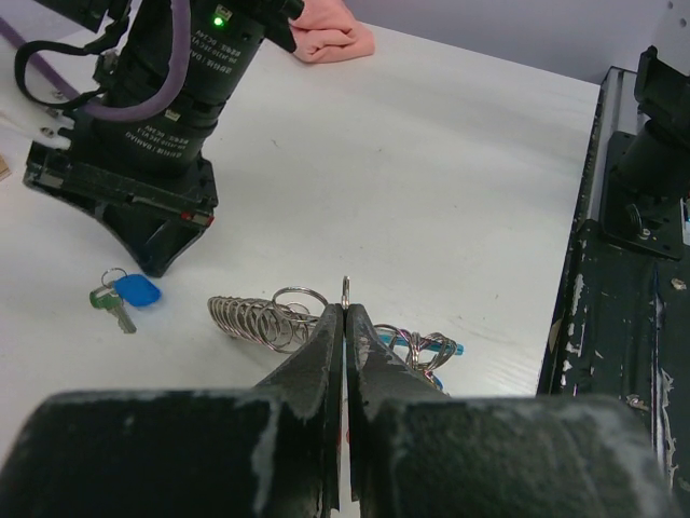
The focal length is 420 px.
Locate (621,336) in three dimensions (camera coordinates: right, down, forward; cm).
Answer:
(20.4, 5.9, 31.4)

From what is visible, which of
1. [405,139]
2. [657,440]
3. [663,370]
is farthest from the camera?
[405,139]

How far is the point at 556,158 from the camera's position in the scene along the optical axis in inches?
18.43

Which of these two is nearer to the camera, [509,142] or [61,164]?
[61,164]

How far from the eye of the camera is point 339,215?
384 millimetres

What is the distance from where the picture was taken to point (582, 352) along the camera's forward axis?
0.996ft

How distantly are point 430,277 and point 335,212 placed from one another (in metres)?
0.107

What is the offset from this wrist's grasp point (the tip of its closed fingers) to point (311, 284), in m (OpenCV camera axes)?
(-0.029, 0.001, 0.181)

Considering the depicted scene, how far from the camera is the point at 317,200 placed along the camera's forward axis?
0.395m

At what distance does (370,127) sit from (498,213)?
179 mm

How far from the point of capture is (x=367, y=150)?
45.2cm

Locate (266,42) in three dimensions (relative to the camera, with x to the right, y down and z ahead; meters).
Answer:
(-0.124, -0.316, 0.612)

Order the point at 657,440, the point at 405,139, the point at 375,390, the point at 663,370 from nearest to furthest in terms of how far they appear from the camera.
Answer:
the point at 375,390 → the point at 657,440 → the point at 663,370 → the point at 405,139

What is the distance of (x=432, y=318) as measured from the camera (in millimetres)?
317

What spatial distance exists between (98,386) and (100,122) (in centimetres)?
16.2

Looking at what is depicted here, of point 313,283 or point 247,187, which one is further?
point 247,187

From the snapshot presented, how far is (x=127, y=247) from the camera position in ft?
0.960

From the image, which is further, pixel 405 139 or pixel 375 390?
pixel 405 139

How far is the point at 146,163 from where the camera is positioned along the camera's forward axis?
0.233 meters

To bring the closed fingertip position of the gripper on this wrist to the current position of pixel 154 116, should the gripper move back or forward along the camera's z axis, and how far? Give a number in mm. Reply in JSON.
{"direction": "forward", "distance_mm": 67}

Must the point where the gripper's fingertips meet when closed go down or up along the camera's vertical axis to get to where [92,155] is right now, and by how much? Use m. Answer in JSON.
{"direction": "up", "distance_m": 0.074}

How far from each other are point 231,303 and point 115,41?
6.49 inches

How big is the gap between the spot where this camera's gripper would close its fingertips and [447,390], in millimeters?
162

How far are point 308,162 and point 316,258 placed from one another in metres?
0.131

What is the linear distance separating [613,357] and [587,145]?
0.292 meters

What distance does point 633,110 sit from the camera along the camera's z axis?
548 mm

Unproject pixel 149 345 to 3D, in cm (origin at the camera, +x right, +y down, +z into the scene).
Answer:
(-13.9, 6.0, 28.7)
